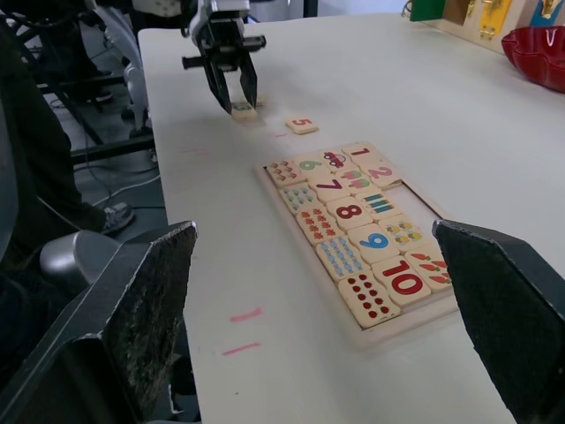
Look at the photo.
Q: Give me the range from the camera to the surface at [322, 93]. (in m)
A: Approx. 0.469m
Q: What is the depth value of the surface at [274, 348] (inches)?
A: Approx. 8.0in
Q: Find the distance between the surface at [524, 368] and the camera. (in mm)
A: Approx. 66mm
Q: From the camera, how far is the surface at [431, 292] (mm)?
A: Approx. 224mm
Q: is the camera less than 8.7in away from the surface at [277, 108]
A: No
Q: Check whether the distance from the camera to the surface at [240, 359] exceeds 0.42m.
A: No
